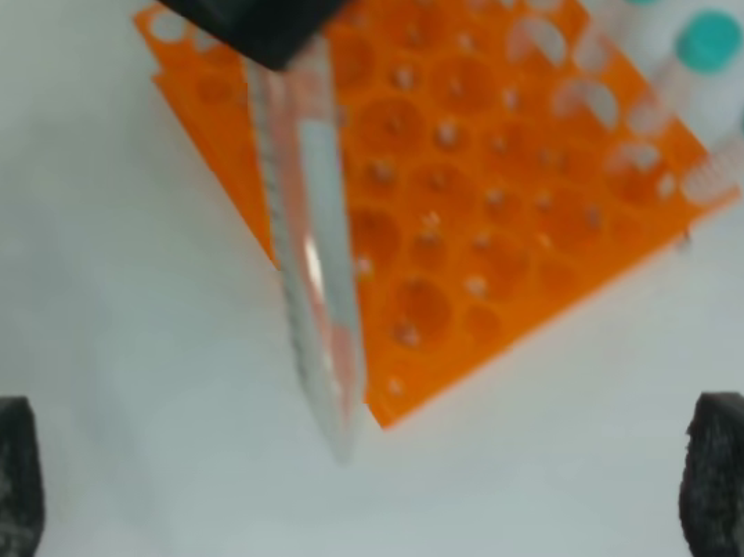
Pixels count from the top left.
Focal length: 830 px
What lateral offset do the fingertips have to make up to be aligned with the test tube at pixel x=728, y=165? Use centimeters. Maybe 14.9 cm to the right.
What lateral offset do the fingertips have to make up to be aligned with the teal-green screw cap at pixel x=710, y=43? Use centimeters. Maybe 12.6 cm to the right.
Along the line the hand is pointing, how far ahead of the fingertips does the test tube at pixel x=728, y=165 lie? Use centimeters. 21.3 cm along the approach axis.
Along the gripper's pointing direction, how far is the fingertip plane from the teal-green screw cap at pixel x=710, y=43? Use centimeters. Approx. 19.6 cm.
